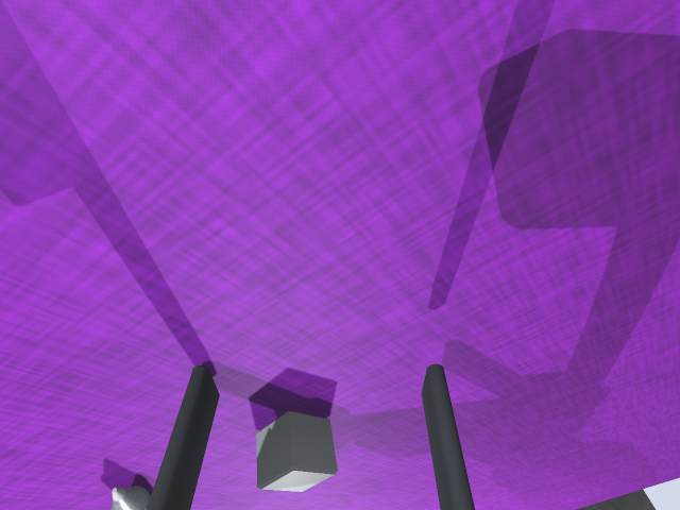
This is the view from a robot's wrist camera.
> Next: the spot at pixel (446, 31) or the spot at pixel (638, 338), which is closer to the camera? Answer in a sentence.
For the spot at pixel (446, 31) versus the spot at pixel (638, 338), closer to the camera is the spot at pixel (446, 31).
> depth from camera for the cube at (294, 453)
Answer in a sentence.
The cube at (294, 453) has a depth from the camera of 6.2 inches.
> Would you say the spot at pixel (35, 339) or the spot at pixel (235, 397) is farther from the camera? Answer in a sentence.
Comparing the spot at pixel (35, 339) with the spot at pixel (235, 397), the object at greater depth is the spot at pixel (235, 397).
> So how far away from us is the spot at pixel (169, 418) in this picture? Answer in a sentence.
The z-distance from the camera to the spot at pixel (169, 418) is 6.2 inches.
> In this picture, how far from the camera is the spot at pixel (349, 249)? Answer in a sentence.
Looking through the camera, the spot at pixel (349, 249) is about 4.2 inches away.
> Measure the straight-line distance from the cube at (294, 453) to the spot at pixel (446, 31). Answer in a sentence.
The distance of the cube at (294, 453) from the spot at pixel (446, 31) is about 6.0 inches.
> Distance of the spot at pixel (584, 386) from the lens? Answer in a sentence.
The spot at pixel (584, 386) is at a depth of 8.3 inches.
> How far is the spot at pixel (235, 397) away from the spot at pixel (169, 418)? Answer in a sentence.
From the spot at pixel (235, 397) to the spot at pixel (169, 418) it is 1.1 inches.
